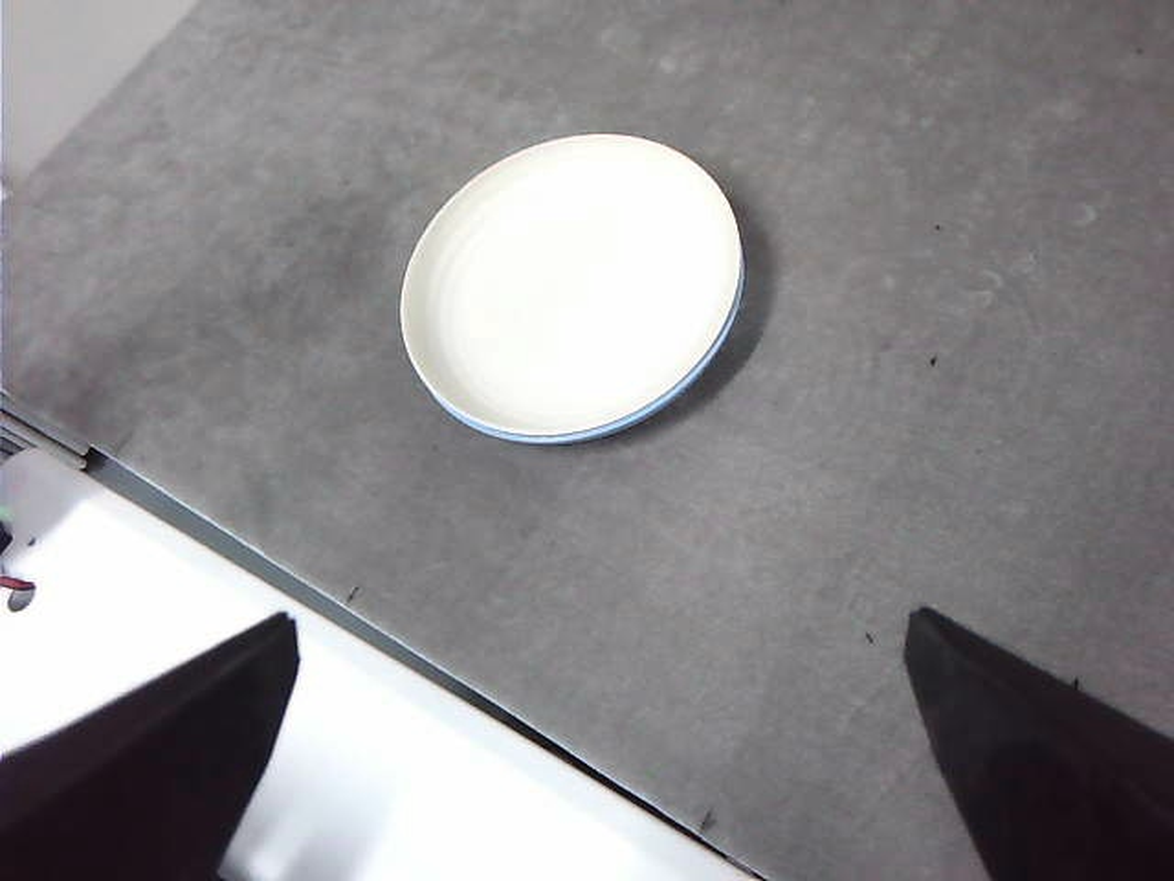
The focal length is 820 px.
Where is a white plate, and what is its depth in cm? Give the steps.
Position in the image: (573, 285)
Opposite edges: (415, 368), (730, 210)
Size in the image = √((730 - 415)² + (368 - 210)²) = 352 px
True size ≈ 20.3 cm
Depth = focal length × true size / size in the image = 820 × 20.3 / 352 = 47.3 cm
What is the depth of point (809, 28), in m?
0.561
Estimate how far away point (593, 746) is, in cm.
38.0
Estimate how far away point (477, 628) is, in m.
0.423
